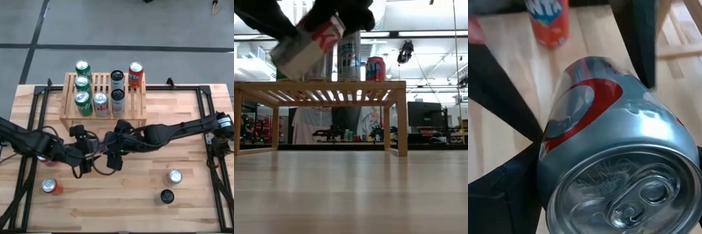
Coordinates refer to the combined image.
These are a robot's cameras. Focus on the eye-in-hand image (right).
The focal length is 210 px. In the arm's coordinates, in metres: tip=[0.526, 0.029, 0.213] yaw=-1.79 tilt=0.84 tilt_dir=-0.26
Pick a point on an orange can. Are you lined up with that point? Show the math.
Orange can: pixel (549, 19)
Going straight down, the gripper lands at: (620, 150)
Offset right in the picture ≈ -0.081 m
Offset up in the picture ≈ 0.241 m
Picture right, in the arm's axes = (cos(yaw), sin(yaw)) = (cos(-1.79), sin(-1.79)) = (-0.217, -0.976)
Picture up, in the arm's axes = (-sin(yaw), cos(yaw)) = (0.976, -0.217)
Move = offset right × picture right + offset up × picture up = -0.081 × (-0.217, -0.976) + 0.241 × (0.976, -0.217) = (0.253, 0.027) m
Goal = tip + move = (0.526, 0.029) + (0.253, 0.027) = (0.779, 0.056) m
Length of the move = √(0.253² + 0.027²) = 0.254 m
Lined up (within 0.02 m)? 0.254 ≥ 0.02, so no
